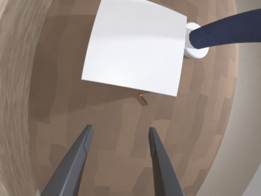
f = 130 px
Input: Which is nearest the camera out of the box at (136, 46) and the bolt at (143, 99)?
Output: the box
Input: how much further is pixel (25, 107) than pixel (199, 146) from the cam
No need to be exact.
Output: 230 mm
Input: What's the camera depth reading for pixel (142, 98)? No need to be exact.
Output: 264 mm
